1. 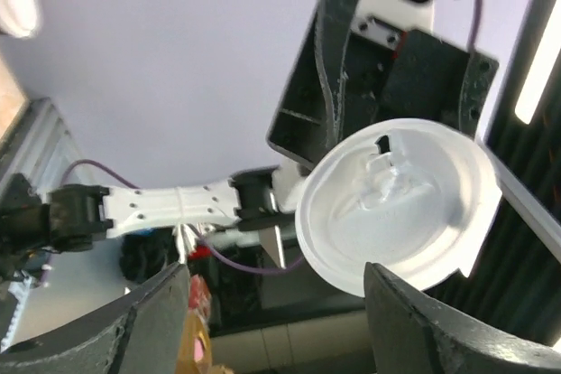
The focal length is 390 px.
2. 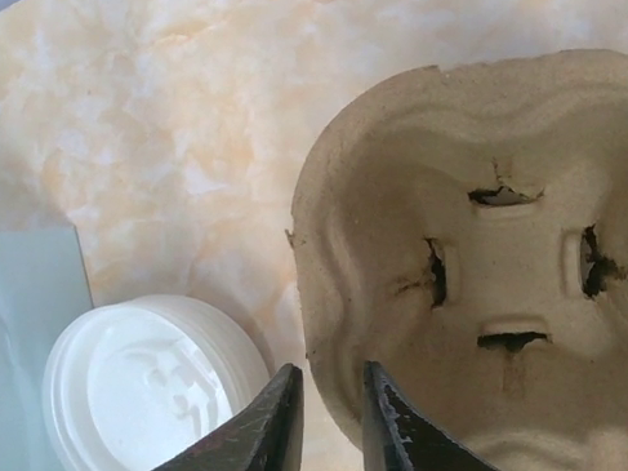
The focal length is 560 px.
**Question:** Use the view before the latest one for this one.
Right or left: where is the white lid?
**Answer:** Right.

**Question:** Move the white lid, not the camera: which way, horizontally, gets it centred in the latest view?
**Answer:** Right.

